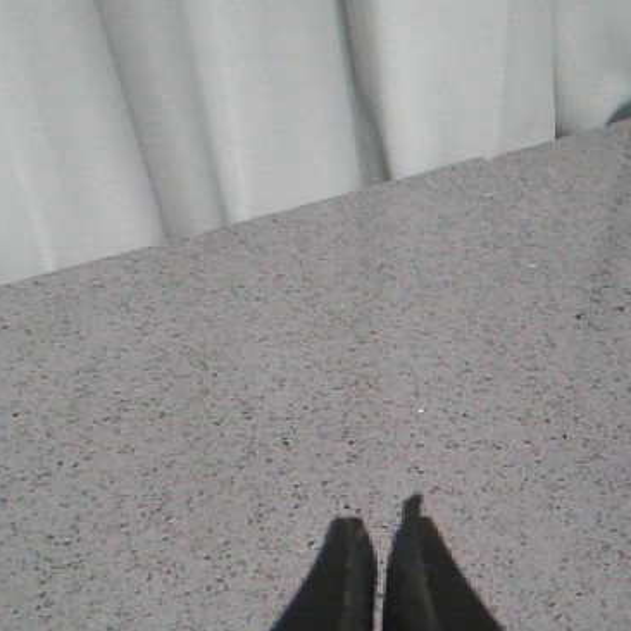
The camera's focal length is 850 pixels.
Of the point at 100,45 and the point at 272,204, the point at 272,204 is lower.
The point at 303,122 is 0.049 m above the table.
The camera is 0.279 m above the table.
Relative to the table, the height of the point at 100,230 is 0.018 m.
